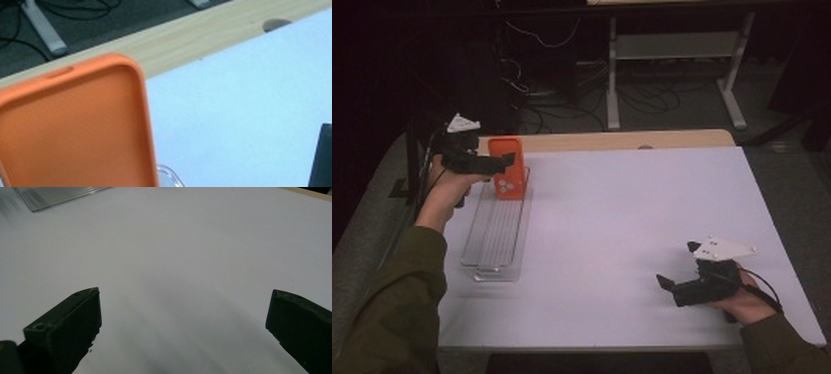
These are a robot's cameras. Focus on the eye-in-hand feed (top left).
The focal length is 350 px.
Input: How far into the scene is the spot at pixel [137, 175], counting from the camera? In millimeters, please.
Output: Depth: 191 mm.
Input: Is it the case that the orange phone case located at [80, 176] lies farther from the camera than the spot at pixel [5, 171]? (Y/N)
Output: Y
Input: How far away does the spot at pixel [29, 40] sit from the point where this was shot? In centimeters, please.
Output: 142.9 cm, roughly.
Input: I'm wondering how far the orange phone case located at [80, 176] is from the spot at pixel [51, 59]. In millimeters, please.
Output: About 1274 mm.
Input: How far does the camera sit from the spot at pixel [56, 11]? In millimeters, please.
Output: I'd estimate 1583 mm.
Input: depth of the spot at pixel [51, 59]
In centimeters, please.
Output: The spot at pixel [51, 59] sits about 135.9 cm away.
